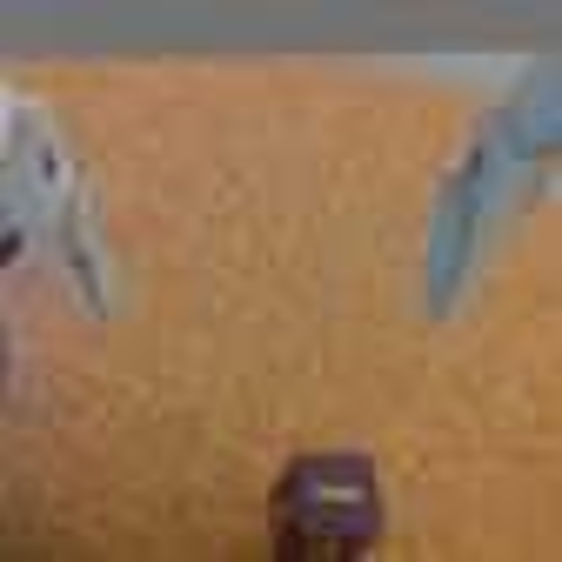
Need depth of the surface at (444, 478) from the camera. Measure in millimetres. approximately 339 mm
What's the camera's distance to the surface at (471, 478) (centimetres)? approximately 34.3 cm
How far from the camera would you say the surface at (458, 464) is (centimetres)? approximately 34.6 cm
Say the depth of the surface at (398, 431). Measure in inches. approximately 13.7 in
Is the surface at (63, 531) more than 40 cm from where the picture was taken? no
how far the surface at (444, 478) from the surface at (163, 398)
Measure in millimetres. approximately 139 mm
